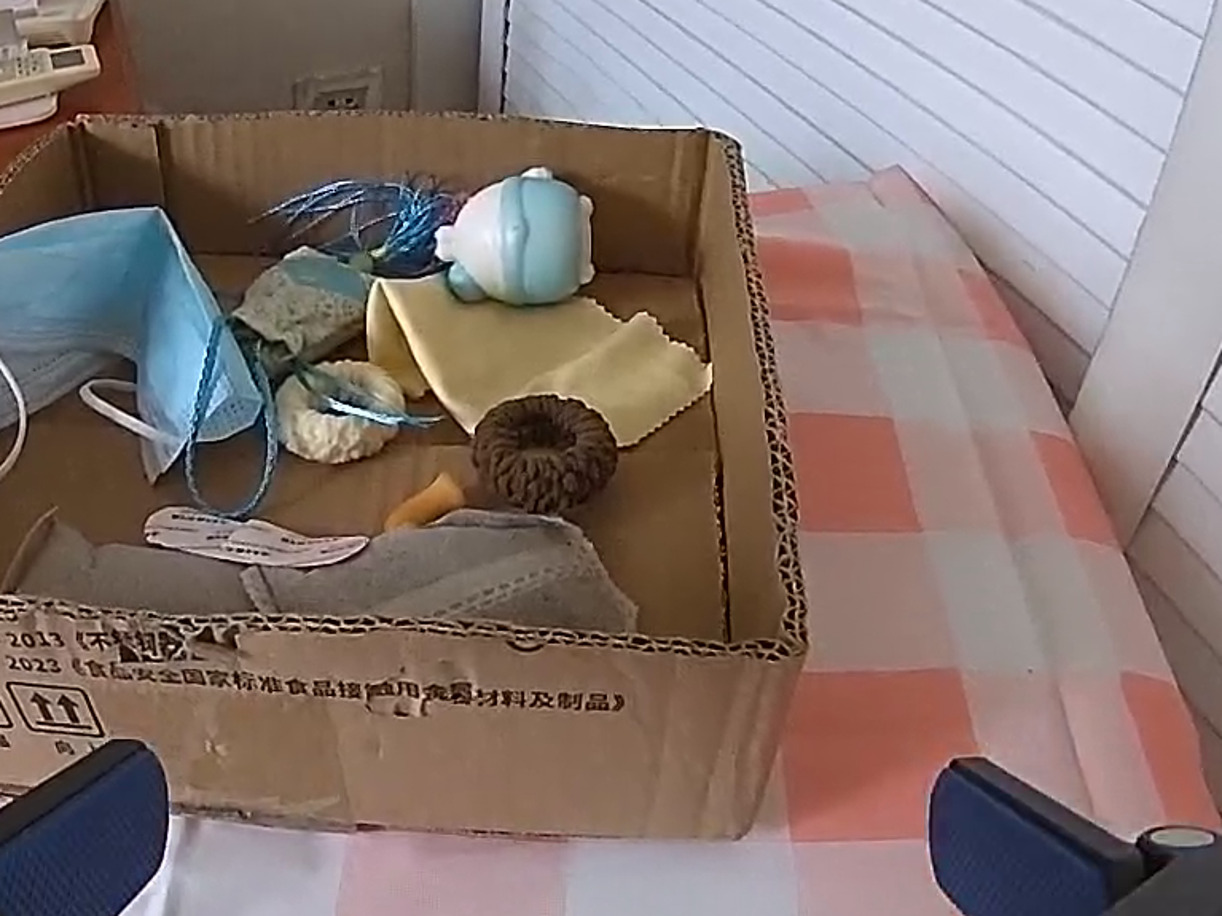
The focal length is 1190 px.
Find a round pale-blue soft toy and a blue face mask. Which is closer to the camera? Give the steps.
Round pale-blue soft toy: at (526, 238), depth ≈ 39.8 cm
Blue face mask: at (85, 325), depth ≈ 35.8 cm
Compare the depths: 35.8 < 39.8
Closer to the camera: blue face mask
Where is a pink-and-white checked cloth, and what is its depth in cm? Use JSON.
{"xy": [929, 508], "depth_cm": 37.7}
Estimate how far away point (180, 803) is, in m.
0.279
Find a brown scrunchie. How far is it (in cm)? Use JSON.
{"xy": [542, 456], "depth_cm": 33.1}
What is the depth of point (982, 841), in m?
0.118
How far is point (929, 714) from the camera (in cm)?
31.5
